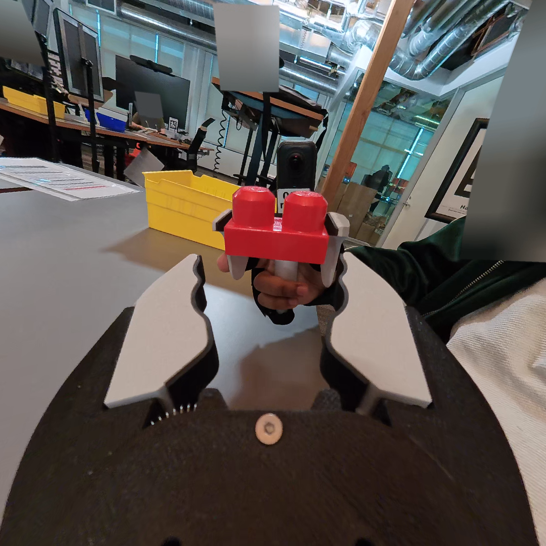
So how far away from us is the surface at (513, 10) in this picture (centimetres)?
211.4 cm
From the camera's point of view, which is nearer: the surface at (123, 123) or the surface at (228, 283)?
the surface at (228, 283)
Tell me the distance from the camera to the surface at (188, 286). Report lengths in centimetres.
9.9 cm
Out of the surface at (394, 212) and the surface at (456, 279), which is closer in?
the surface at (456, 279)
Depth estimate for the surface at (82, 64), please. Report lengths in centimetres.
119.1 cm
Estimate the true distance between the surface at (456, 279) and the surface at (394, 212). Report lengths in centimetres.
395.2 cm
